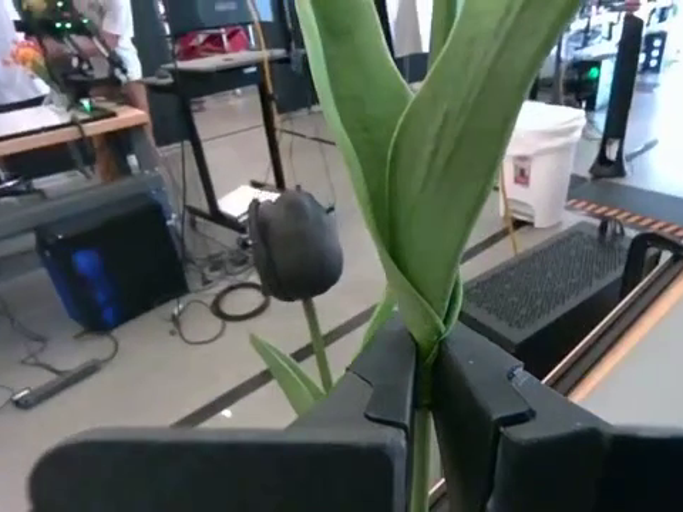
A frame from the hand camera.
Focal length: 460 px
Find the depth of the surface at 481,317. 1.02 metres
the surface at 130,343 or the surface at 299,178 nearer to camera The surface at 130,343
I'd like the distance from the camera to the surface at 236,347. 2.00 metres
